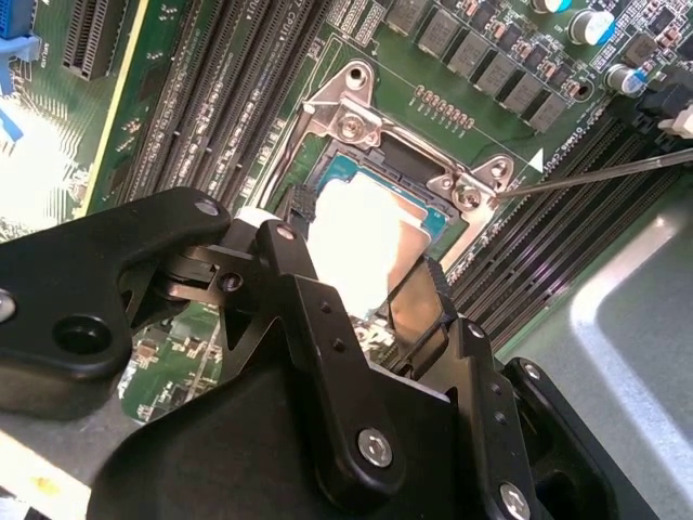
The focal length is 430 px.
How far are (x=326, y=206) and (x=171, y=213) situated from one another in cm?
5.6

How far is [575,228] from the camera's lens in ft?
0.509

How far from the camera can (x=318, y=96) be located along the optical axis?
12.7cm

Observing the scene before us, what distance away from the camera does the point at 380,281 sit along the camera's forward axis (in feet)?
0.506

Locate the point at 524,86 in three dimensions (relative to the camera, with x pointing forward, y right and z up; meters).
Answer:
(0.124, 0.052, 0.050)

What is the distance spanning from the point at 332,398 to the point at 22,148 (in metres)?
0.134

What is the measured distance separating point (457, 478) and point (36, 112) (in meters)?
0.151

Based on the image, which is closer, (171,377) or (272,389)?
(272,389)

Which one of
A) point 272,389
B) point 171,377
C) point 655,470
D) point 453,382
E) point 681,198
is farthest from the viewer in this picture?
point 171,377

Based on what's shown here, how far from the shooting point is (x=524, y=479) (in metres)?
0.074

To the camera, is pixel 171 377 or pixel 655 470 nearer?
pixel 655 470

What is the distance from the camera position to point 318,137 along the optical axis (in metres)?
0.133

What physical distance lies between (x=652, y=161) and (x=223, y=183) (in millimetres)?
119

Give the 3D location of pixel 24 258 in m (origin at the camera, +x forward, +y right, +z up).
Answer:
(0.063, -0.048, 0.000)

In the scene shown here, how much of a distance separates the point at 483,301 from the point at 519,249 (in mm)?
26

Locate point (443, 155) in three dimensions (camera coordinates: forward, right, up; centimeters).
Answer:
(13.9, 3.2, 3.4)

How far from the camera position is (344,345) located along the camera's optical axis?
8.0 centimetres

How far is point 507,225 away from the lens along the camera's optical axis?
0.505 ft

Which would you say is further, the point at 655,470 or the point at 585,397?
the point at 585,397

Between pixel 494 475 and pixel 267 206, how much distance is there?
0.106 meters

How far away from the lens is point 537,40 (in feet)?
0.398

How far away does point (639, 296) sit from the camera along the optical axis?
6.04 inches

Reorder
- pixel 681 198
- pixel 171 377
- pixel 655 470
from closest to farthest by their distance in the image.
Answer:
1. pixel 655 470
2. pixel 681 198
3. pixel 171 377
